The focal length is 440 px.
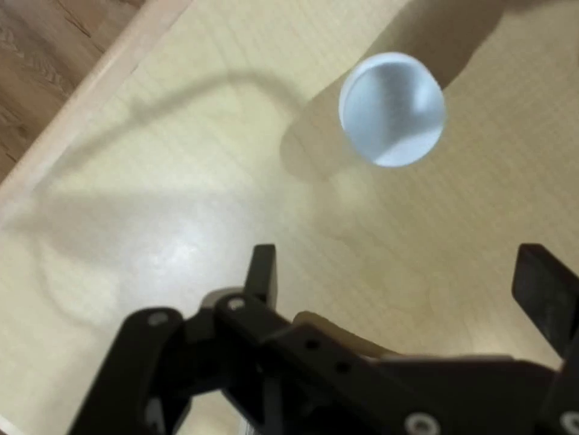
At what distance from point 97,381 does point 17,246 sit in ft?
1.015

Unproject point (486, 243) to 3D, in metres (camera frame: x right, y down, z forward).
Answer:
(0.138, 0.018, 0.302)

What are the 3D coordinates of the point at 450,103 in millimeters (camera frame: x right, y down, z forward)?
(102, -72, 274)

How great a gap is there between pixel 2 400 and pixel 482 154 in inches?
17.54

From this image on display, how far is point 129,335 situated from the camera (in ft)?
0.338

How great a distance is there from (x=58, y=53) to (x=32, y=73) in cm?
8.7

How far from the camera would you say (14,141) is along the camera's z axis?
117.0 centimetres

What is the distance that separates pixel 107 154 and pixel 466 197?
24.8cm

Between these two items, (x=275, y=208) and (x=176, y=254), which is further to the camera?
(x=176, y=254)

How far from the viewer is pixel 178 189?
316 mm

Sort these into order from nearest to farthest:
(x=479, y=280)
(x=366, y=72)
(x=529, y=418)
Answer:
(x=529, y=418) < (x=366, y=72) < (x=479, y=280)

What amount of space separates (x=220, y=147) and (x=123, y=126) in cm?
6.7

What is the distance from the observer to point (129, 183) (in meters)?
0.319

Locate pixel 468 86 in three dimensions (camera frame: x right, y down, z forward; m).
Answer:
(0.112, -0.082, 0.270)

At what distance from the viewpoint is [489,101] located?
0.889ft

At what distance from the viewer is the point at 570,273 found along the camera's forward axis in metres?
0.129

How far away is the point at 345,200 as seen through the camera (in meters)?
0.304

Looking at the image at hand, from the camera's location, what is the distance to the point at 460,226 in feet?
0.984

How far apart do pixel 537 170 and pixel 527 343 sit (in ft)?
0.439

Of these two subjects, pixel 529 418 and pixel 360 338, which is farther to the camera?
pixel 360 338

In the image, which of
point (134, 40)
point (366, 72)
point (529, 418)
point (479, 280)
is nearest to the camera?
point (529, 418)

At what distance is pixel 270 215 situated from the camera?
1.031 feet

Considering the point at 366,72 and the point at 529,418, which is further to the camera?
the point at 366,72
